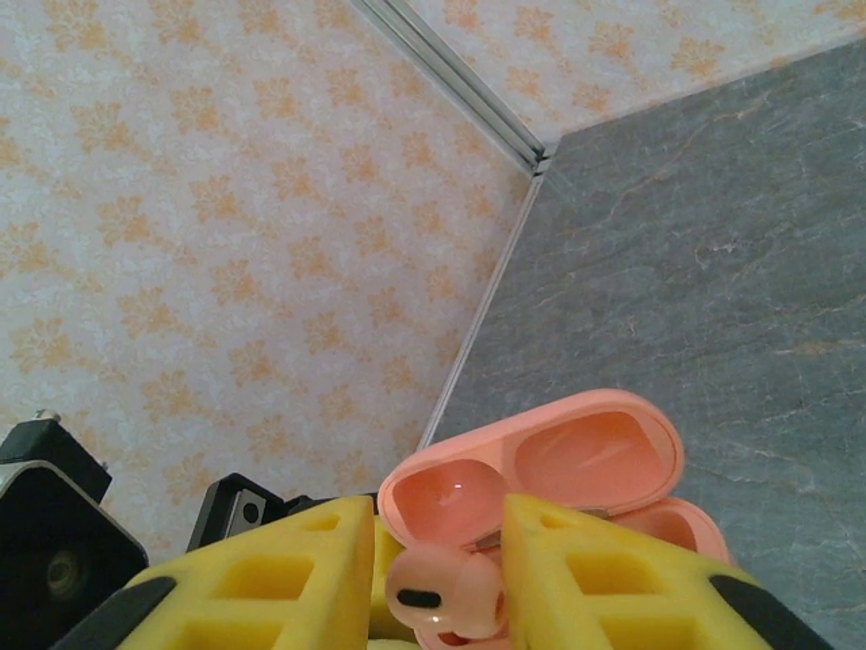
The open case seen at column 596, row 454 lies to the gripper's right.
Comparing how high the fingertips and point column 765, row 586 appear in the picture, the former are higher.
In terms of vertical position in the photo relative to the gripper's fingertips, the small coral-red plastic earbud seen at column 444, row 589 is further down.
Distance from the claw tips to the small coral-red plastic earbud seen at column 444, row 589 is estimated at 13 mm.
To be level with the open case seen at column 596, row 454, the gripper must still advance 8 mm.
